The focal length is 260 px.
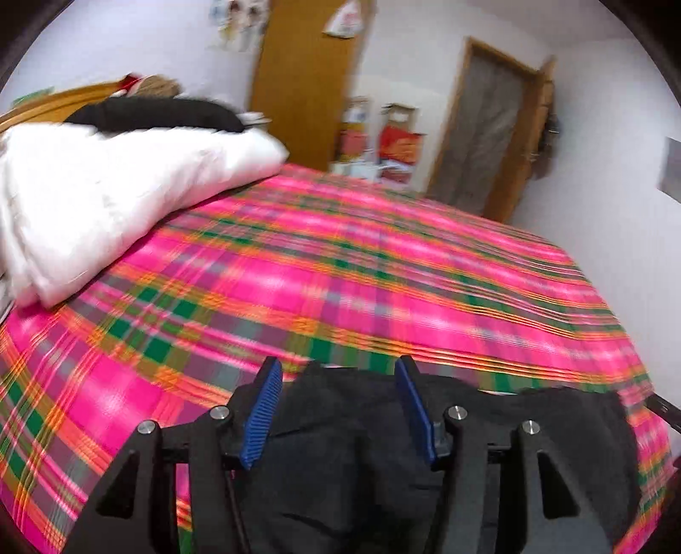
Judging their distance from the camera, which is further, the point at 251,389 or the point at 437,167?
the point at 437,167

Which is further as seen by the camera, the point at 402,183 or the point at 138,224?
the point at 402,183

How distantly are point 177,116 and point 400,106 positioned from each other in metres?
2.144

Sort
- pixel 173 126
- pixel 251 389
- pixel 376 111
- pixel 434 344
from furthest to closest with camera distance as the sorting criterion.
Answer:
1. pixel 376 111
2. pixel 173 126
3. pixel 434 344
4. pixel 251 389

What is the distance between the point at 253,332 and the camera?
0.313 meters

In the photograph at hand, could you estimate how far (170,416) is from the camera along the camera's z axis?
20.4 centimetres

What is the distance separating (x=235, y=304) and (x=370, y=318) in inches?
7.55

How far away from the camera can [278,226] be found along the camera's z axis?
1.823 feet

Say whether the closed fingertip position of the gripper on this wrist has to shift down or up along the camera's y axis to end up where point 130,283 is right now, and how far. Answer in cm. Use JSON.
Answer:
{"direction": "up", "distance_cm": 5.0}

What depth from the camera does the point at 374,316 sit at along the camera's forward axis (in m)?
0.378

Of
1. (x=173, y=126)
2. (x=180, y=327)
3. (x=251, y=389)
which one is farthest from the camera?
(x=173, y=126)

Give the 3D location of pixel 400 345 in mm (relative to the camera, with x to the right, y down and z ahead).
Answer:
(87, 71, 341)

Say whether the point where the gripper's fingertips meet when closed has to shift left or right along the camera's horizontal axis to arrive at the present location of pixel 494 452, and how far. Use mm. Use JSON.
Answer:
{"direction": "right", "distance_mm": 47}

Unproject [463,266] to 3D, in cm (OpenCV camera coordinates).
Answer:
(30.8, -6.5, 58.1)

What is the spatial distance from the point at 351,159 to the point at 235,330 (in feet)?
7.041

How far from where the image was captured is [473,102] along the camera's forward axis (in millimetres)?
1901

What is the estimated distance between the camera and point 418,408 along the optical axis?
0.258 feet

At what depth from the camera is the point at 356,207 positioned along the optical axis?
74.1cm

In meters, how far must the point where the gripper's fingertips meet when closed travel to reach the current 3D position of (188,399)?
0.197

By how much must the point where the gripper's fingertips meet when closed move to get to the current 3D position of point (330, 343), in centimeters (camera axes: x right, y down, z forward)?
(-0.7, 2.9, 19.3)

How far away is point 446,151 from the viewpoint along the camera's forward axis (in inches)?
90.87

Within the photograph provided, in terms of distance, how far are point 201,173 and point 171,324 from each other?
1.319 ft

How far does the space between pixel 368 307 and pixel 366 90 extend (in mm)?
2434

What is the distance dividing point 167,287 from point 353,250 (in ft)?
1.166

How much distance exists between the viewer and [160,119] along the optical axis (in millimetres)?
393

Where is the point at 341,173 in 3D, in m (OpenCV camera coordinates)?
(0.039, -1.024, 2.081)
